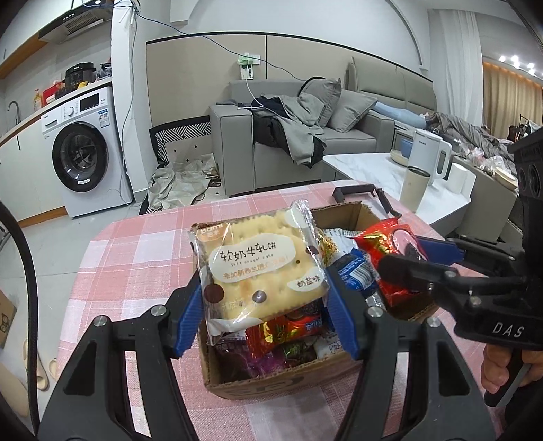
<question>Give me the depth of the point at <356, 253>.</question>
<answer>The camera is 25.4 cm from the point at <356, 253>.</answer>
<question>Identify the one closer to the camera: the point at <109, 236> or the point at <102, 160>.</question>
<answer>The point at <109, 236>, I think.</answer>
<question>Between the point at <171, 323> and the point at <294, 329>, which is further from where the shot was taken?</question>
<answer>The point at <294, 329>, I'd say.</answer>
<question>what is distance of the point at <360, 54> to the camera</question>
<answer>I'd say 203.0 cm.</answer>
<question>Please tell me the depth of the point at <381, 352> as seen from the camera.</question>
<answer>Roughly 5.5 cm from the viewpoint.</answer>
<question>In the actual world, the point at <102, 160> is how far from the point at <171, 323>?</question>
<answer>183.2 cm or so.</answer>
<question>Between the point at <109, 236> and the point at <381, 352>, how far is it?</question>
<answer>I get 59.1 cm.</answer>
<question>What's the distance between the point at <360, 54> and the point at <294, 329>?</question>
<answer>Close to 318.8 cm.</answer>
